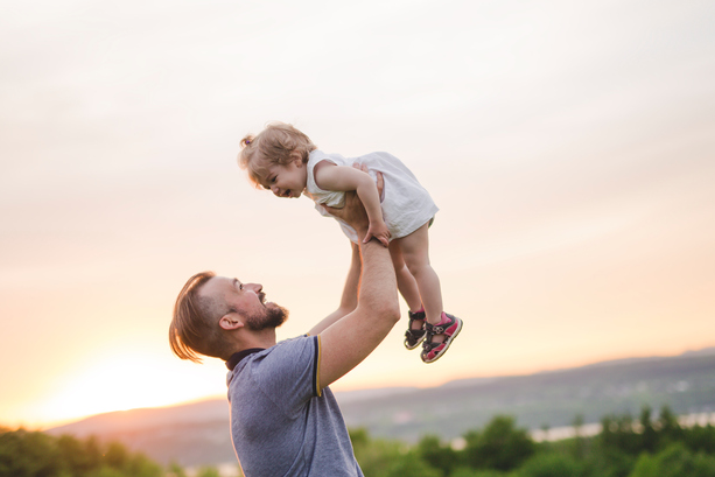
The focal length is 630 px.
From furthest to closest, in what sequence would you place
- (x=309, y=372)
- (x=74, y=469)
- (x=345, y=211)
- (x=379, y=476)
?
1. (x=379, y=476)
2. (x=74, y=469)
3. (x=345, y=211)
4. (x=309, y=372)

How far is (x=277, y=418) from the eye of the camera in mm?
2460

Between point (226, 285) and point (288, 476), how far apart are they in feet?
2.89

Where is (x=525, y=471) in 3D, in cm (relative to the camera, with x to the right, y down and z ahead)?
(525, 731, 1969)

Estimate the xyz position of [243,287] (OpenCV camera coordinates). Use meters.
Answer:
(-0.53, 0.23, 2.89)

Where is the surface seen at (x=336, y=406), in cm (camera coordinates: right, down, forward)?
(-9, 74, 274)

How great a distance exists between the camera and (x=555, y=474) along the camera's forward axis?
19730 millimetres

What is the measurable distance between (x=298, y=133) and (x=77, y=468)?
822 centimetres

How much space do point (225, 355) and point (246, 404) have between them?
0.38 metres

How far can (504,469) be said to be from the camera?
2188cm

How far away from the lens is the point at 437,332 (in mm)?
3179

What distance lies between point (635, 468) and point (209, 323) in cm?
1763

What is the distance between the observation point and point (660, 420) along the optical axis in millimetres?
21243

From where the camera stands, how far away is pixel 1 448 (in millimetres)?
8065

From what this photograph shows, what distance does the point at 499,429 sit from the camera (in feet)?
73.2

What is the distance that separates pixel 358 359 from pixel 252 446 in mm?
555

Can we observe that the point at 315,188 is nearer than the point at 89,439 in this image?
Yes

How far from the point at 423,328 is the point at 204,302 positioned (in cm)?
120

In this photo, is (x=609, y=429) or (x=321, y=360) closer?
(x=321, y=360)

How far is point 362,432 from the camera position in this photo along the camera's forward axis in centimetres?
1656

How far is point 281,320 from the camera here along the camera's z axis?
2.85m

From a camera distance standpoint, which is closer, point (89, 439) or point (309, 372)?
point (309, 372)

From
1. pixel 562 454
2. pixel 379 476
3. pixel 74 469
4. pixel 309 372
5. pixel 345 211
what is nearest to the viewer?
pixel 309 372
